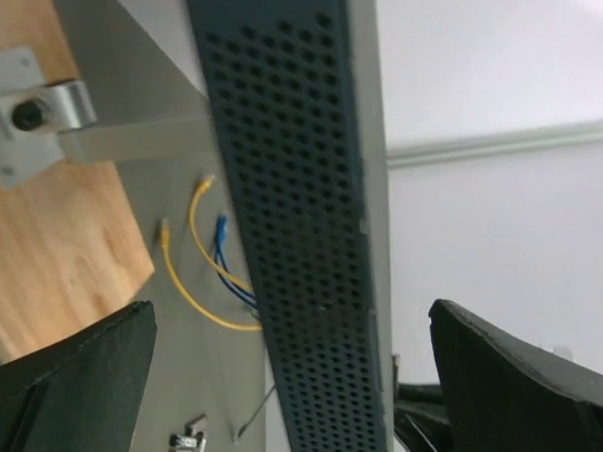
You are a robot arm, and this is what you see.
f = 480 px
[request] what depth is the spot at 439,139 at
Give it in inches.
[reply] Maybe 40 in.
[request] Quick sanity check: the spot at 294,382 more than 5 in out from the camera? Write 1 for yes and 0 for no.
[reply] 1
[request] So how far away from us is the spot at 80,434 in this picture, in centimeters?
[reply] 10 cm or so.
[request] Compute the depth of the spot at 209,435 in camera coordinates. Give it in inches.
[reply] Approximately 27 in.
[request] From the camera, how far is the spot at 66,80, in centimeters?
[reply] 38 cm.
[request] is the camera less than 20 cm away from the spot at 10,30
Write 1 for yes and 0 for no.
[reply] 0
